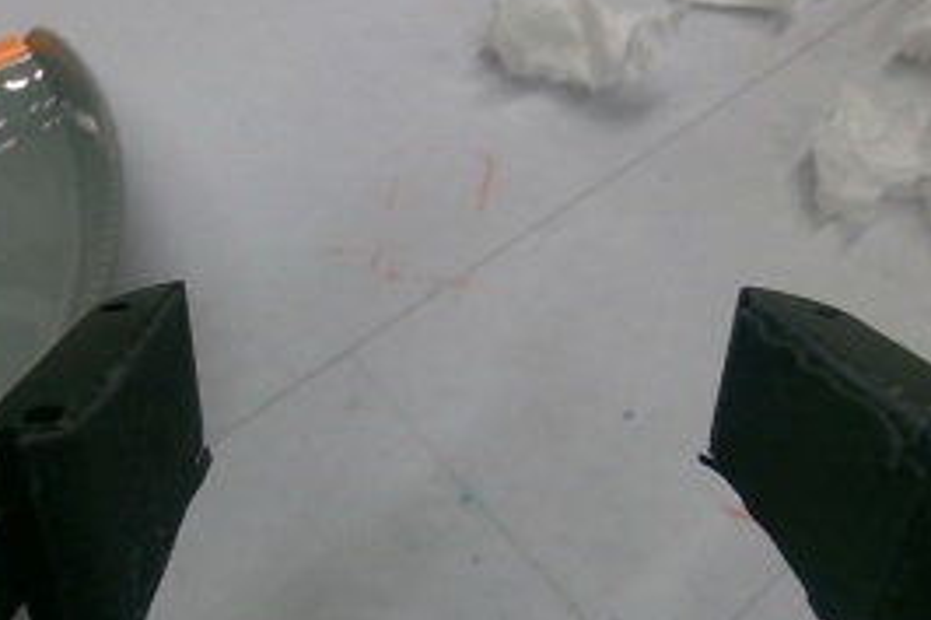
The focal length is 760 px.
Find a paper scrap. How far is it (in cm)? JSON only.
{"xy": [565, 40], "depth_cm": 19.8}
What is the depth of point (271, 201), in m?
0.19
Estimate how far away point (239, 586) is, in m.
0.14
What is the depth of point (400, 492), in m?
0.15
